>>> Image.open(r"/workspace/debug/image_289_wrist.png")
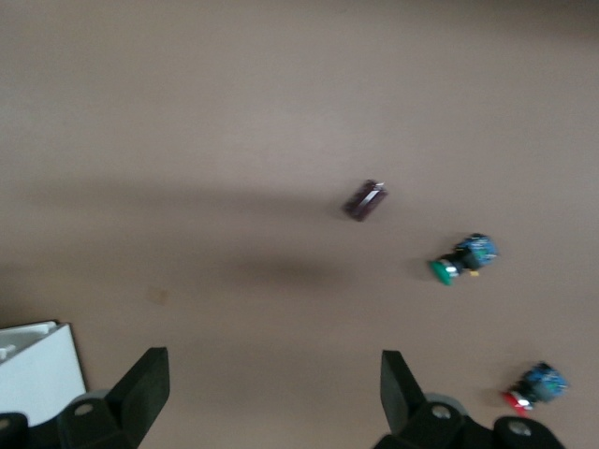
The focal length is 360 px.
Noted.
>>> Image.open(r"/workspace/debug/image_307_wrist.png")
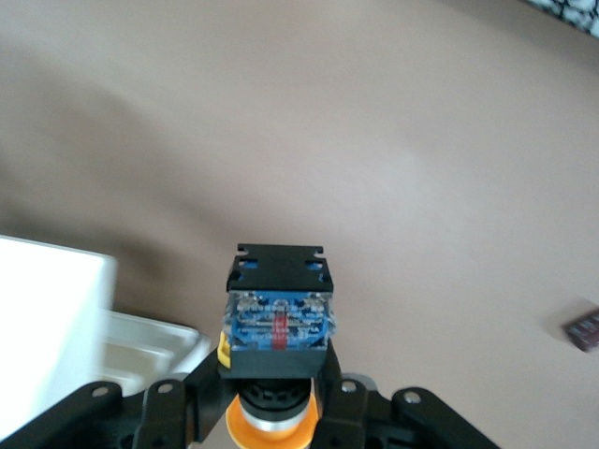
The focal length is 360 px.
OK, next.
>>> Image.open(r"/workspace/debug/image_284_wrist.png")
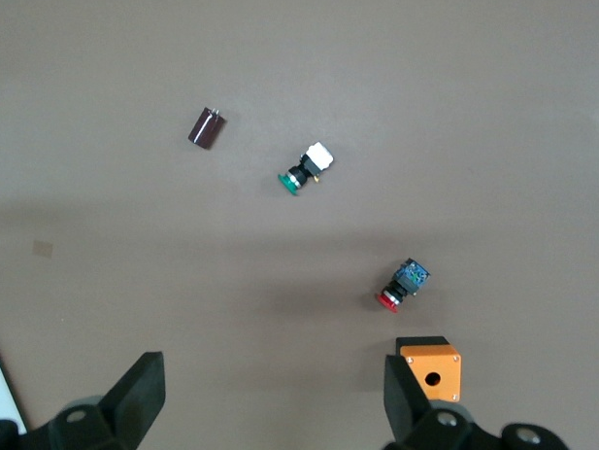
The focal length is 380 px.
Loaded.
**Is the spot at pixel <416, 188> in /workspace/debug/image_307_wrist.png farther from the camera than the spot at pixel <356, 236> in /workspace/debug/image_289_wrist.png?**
Nope

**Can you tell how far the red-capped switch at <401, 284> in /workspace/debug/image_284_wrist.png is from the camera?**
54.1 cm

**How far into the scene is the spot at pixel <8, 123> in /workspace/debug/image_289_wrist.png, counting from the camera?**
47.5 cm

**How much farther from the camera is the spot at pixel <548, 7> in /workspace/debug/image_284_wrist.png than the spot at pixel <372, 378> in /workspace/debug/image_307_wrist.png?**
6.9 cm

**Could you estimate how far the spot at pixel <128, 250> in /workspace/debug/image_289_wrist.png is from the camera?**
50.0 cm

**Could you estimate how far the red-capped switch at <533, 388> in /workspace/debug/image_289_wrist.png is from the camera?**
50.0 cm

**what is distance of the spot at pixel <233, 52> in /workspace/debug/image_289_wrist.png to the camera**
45.5 cm

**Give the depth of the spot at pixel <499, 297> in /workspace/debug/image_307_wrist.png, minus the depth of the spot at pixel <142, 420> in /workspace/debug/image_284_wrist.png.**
29.4 cm

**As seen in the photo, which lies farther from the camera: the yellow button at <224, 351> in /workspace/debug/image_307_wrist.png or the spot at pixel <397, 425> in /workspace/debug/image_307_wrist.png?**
The yellow button at <224, 351> in /workspace/debug/image_307_wrist.png

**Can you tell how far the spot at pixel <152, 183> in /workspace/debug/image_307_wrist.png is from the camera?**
44.6 cm

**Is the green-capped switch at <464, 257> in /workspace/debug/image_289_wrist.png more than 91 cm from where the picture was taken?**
Nope

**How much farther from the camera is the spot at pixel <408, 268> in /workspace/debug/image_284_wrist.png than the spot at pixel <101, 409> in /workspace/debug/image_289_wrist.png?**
43.2 cm

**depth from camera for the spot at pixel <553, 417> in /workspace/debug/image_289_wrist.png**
53.2 cm

